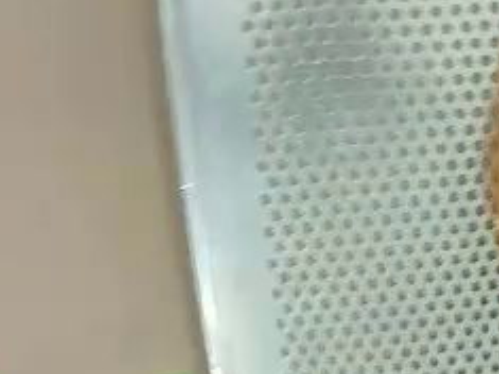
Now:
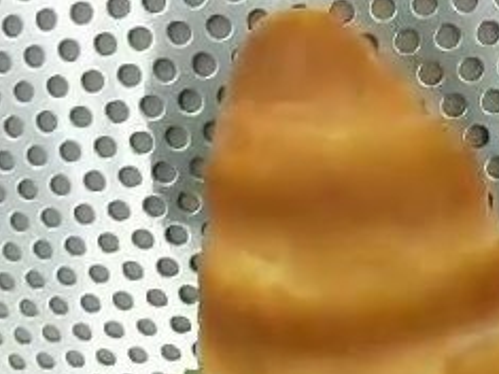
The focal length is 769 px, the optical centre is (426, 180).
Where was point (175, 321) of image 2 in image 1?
[469, 161]
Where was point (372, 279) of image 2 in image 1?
out of view
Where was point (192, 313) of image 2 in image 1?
[479, 156]
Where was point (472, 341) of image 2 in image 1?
out of view
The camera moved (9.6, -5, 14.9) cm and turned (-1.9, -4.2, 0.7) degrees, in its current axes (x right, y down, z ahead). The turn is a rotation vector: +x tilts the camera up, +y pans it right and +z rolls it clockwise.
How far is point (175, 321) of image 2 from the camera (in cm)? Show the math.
In image 1: (469, 161)
Lens distortion: too large to triangulate
Depth by eye ≈ 16.3 cm
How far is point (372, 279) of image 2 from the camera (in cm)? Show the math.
In image 1: out of view, so can't triangulate
Depth by eye ≈ 12.0 cm
